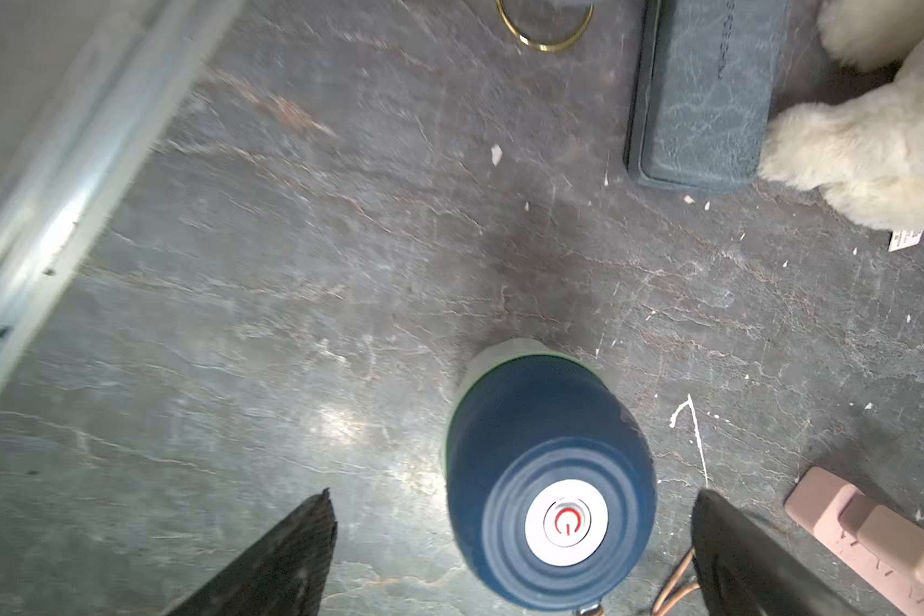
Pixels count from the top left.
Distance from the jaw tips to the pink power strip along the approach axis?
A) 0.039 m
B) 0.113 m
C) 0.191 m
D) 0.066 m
D) 0.066 m

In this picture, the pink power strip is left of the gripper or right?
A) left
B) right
B) right

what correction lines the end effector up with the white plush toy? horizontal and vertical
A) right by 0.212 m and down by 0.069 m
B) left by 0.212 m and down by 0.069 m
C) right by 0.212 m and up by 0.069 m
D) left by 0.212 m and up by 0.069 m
C) right by 0.212 m and up by 0.069 m

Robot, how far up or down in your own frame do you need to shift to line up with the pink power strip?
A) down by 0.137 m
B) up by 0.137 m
A) down by 0.137 m

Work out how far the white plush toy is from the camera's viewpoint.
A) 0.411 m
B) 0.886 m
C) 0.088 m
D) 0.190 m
D) 0.190 m

